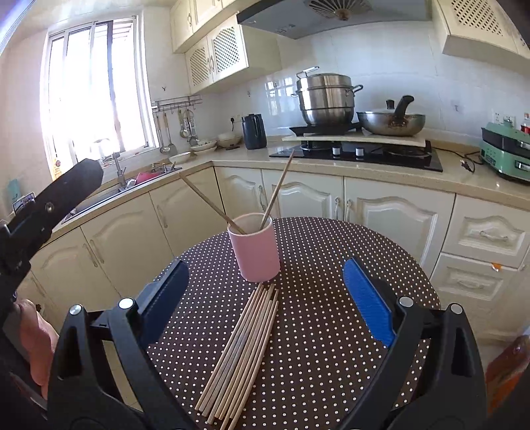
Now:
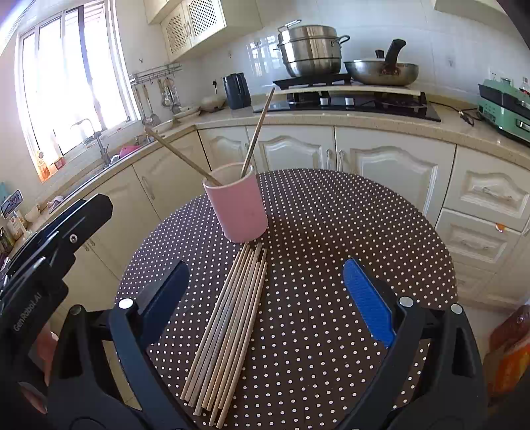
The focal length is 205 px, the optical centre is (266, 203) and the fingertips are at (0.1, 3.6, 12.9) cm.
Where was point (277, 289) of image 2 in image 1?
[286, 323]
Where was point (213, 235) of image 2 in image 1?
[230, 273]
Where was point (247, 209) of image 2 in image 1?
[263, 254]
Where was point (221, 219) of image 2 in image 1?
[240, 261]
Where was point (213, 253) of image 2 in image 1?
[230, 289]
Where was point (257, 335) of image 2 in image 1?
[267, 360]
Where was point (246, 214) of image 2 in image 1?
[262, 258]
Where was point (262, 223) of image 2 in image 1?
[275, 266]
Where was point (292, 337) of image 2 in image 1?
[297, 362]
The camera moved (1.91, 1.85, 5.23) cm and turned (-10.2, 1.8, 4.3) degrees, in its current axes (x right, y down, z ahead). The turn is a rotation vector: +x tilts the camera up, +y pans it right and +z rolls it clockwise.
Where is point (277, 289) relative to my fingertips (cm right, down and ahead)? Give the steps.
In image 1: (286, 323)
Lens distortion: too large to triangulate
Estimated depth ≈ 25.1 cm
Right of the camera ≈ 1.4 cm
Down from the camera ≈ 11.2 cm
Offset = (right, down, depth) - fingertips = (1.4, 11.2, 25.1) - (0.1, 3.6, 12.9) = (1.3, 7.6, 12.2) cm
Between the fingers? no
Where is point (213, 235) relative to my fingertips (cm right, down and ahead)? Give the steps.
In image 1: (230, 273)
Lens distortion: small
Corrected for the turn = (230, 273) rotated by (10.2, -1.8, -4.3) degrees = (229, 237)
Shift in x = 229 - 213 = 16 px
Pixels from centre = 229 - 266 = -37 px
Depth = (focal length · move right - pixels from centre · move ahead) / shift = (205 · 1.91 - (-37) · 5.23) / 16 = (391.55 - (-193.51)) / 16 = 585.06 / 16 = 36.6 cm
Right of the camera ≈ -9.8 cm
Down from the camera ≈ 5.8 cm
Offset = (right, down, depth) - fingertips = (-9.8, 5.8, 36.6) - (0.1, 3.6, 12.9) = (-9.9, 2.2, 23.7) cm
Between the fingers? no
